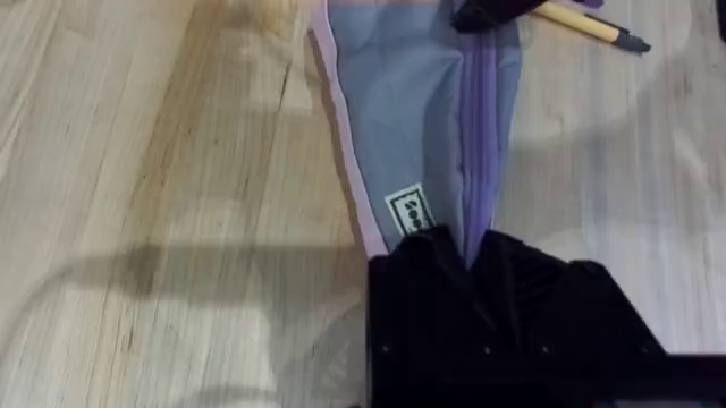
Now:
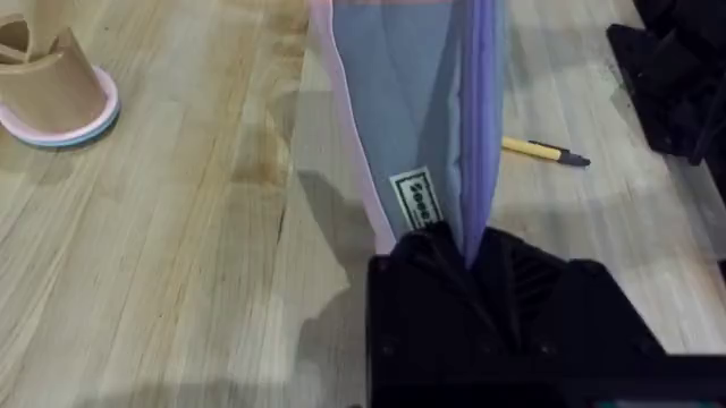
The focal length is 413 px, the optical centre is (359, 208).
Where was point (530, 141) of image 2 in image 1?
[586, 14]
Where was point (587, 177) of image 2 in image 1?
[641, 66]
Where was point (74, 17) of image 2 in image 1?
out of view
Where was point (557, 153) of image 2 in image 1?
[615, 34]
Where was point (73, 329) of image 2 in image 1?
[45, 181]
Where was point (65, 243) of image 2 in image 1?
[28, 82]
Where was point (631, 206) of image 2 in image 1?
[683, 105]
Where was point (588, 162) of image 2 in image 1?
[647, 48]
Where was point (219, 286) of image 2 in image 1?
[211, 149]
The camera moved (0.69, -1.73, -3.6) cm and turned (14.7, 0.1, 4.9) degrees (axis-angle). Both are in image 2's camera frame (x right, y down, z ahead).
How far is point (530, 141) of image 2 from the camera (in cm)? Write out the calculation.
Same point in image 1: (586, 14)
Lens distortion: small
With the camera's turn undone = (586, 14) rotated by (-14.7, -0.1, -4.9) degrees = (554, 115)
Shift in y = 115 − 141 = -26 px
Pixels from centre = 115 − 208 = -93 px
Depth = (focal length × move down − pixels from centre × move ahead) ÷ shift = (413 × (-1.73) − (-93) × (-3.6)) ÷ (-26) = (-714.49 − 334.8) ÷ (-26) = -1049.29 ÷ (-26) = 40.4 cm
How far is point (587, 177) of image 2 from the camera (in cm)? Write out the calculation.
Same point in image 1: (641, 66)
Lens distortion: small
With the camera's turn undone = (641, 66) rotated by (-14.7, -0.1, -4.9) degrees = (616, 155)
Shift in x = 616 − 587 = 29 px
Pixels from centre = 616 − 359 = 257 px
Depth = (focal length × move right − pixels from centre × move ahead) ÷ shift = (413 × 0.69 − 257 × (-3.6)) ÷ 29 = (284.97 − (-925.2)) ÷ 29 = 1210.17 ÷ 29 = 41.7 cm
